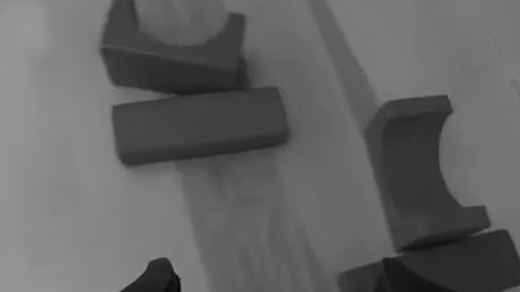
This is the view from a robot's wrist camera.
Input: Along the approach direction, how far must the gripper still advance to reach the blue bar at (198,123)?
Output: 4.3 in
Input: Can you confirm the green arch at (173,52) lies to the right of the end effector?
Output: no
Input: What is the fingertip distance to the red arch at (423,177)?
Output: 5.0 in
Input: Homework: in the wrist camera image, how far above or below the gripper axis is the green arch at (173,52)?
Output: 1.9 in up
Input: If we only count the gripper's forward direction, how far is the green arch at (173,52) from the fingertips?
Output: 4.4 in
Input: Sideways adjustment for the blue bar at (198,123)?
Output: 1.0 in to the left
